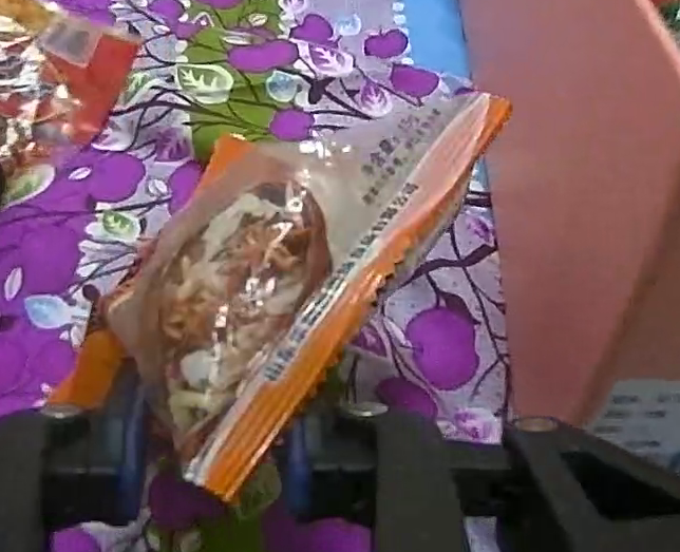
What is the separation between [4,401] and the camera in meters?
0.199

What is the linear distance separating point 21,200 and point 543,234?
0.176 m

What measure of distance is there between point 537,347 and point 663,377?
0.049 meters

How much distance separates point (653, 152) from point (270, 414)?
0.073 meters

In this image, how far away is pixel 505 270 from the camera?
238 mm

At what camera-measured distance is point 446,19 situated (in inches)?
14.16

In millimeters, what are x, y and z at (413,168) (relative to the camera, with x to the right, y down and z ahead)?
(12, -17, 123)

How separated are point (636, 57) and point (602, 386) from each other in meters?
0.062

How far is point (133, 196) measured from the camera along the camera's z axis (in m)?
0.259

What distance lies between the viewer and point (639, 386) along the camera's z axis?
0.145m

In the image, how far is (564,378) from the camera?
165mm

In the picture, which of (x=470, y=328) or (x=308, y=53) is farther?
(x=308, y=53)

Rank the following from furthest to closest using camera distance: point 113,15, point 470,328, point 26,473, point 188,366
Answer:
point 113,15 > point 470,328 > point 188,366 > point 26,473

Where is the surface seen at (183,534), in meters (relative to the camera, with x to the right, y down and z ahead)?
(-0.035, 0.062, 0.176)

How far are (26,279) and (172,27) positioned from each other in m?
0.144

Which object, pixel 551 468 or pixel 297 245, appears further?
pixel 297 245

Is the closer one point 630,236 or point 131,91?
point 630,236

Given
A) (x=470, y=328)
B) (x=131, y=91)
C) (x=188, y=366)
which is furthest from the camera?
(x=131, y=91)

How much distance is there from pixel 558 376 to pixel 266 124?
16.7 centimetres

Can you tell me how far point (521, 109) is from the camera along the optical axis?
225 millimetres

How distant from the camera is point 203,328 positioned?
12.1 cm

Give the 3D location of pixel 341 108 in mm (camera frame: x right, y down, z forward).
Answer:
(1, -65, 300)

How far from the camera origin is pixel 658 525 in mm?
70
